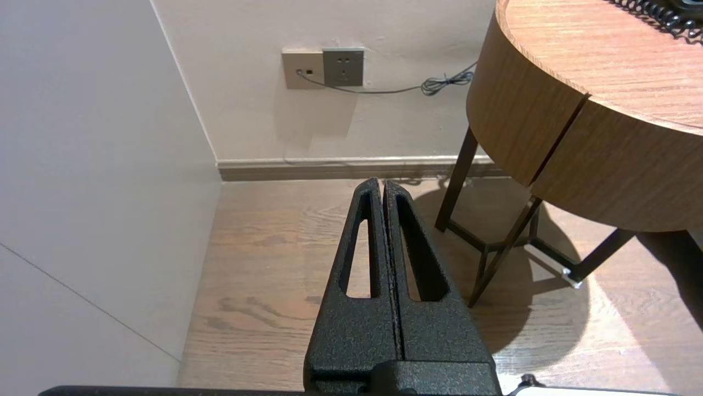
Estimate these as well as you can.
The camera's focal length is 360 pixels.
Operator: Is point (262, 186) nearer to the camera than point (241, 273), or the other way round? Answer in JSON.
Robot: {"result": "point (241, 273)"}
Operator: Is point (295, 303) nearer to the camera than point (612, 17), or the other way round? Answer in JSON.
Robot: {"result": "point (612, 17)"}
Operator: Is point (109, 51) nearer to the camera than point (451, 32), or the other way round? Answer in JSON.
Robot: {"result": "point (109, 51)"}
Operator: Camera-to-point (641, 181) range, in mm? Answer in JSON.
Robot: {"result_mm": 402}
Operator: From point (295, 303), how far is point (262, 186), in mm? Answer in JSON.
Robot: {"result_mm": 386}
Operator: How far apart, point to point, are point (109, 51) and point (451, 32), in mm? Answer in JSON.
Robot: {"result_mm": 630}
